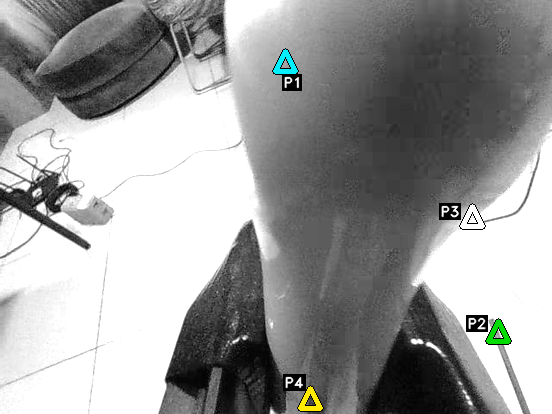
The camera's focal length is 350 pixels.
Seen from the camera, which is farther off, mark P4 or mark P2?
Mark P2.
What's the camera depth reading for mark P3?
60 millimetres.
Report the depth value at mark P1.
53 millimetres.
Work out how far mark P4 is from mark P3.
43 millimetres.
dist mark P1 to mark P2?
839 millimetres.
